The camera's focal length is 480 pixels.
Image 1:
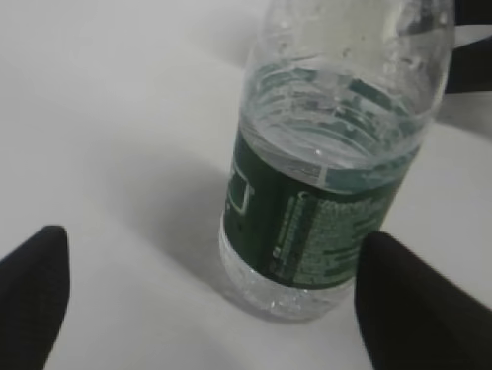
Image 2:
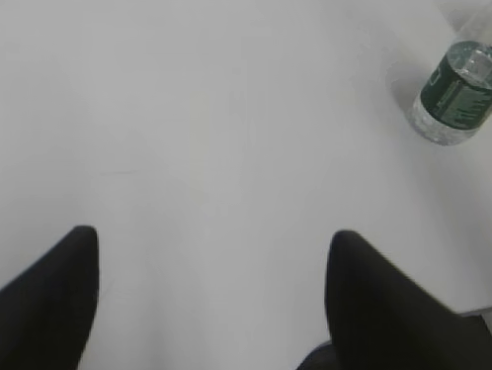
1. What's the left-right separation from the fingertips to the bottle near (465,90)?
Right: 0.197 m
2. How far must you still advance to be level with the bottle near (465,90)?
Roughly 0.272 m
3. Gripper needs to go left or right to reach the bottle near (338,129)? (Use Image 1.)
Right
